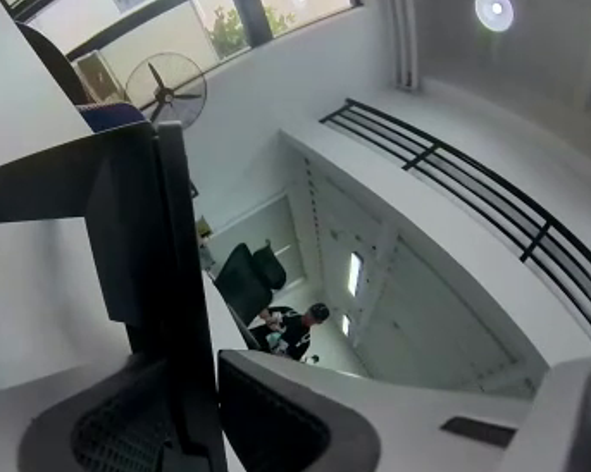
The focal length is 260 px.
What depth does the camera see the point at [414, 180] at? Approx. 270 cm.
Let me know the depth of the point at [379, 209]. Approx. 280 cm.
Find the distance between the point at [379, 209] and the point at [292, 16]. Approx. 275 cm.
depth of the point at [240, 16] Approx. 260 cm.
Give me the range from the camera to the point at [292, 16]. Approx. 298 cm.
